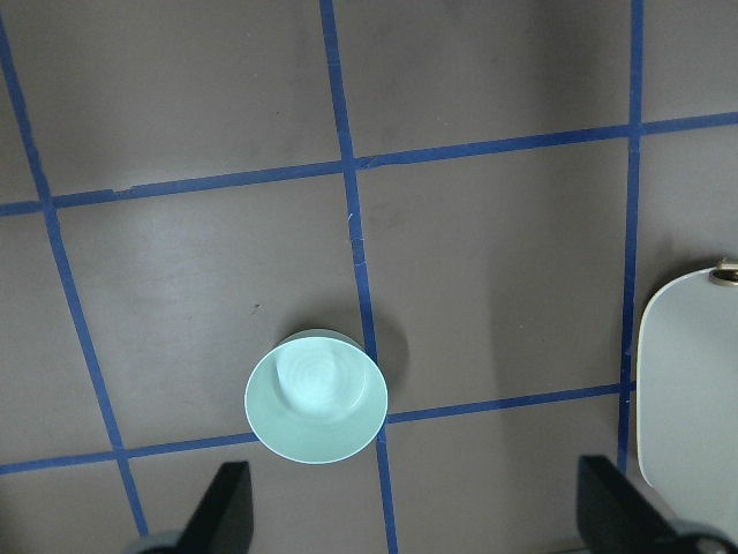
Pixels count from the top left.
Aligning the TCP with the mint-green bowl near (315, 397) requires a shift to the left.
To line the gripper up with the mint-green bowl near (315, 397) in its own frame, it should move 6.5 centimetres left and 8.3 centimetres down.
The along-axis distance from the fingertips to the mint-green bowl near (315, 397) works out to 32.4 centimetres.
